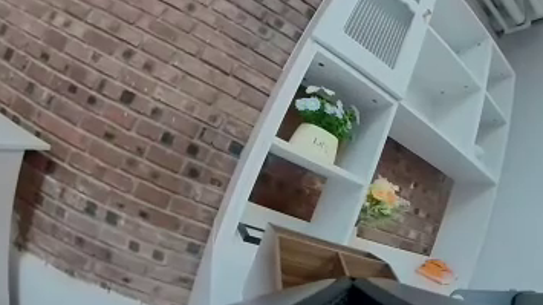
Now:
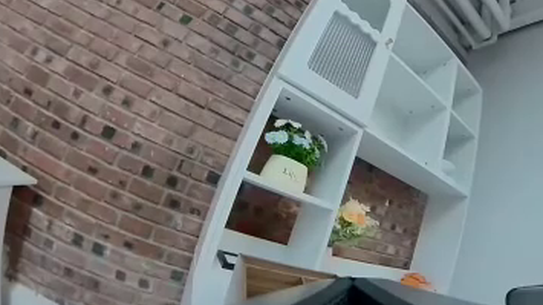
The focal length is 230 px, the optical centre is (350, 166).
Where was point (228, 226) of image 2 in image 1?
[251, 198]
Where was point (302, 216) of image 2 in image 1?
[327, 193]
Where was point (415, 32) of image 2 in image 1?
[451, 8]
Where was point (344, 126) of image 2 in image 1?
[379, 97]
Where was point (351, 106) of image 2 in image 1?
[387, 76]
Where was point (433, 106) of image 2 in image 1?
[467, 87]
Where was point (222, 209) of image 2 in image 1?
[245, 180]
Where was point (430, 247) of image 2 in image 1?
[454, 234]
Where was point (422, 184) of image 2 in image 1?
[450, 168]
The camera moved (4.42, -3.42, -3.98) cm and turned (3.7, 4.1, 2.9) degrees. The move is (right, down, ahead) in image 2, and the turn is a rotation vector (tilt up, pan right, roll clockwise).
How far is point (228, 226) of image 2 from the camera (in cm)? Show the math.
In image 1: (251, 198)
Lens distortion: too large to triangulate
Depth by eye ≈ 73.9 cm
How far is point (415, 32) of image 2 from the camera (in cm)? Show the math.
In image 1: (451, 8)
Lens distortion: too large to triangulate
Depth by eye ≈ 98.9 cm
